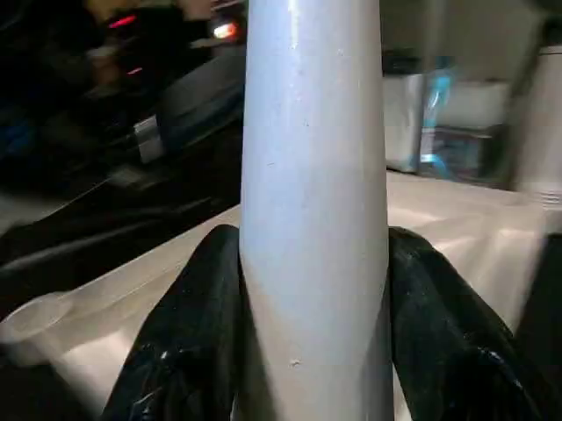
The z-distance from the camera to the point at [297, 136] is 9.0 cm.
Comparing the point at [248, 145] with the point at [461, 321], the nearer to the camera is the point at [461, 321].
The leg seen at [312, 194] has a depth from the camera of 8.6 cm.
